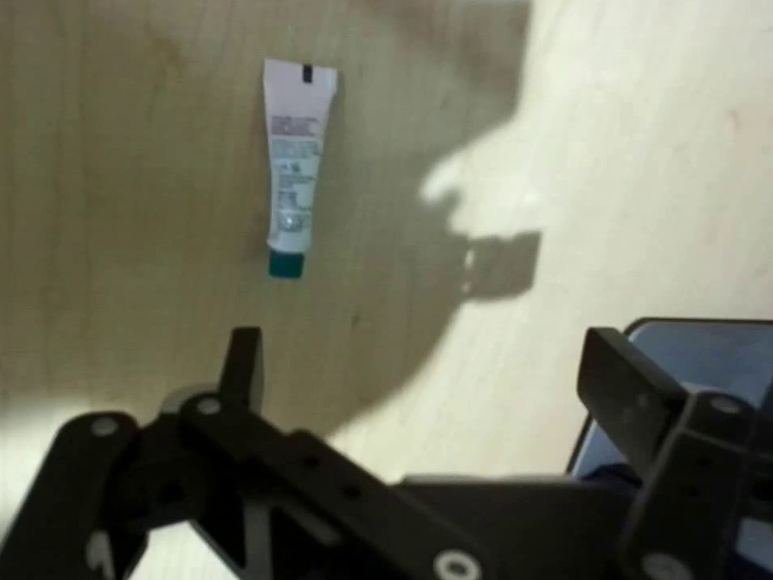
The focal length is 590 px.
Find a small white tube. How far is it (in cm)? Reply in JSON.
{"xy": [301, 85], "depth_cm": 19.2}
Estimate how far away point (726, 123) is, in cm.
29.2
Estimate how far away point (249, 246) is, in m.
0.206
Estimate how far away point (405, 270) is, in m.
0.240
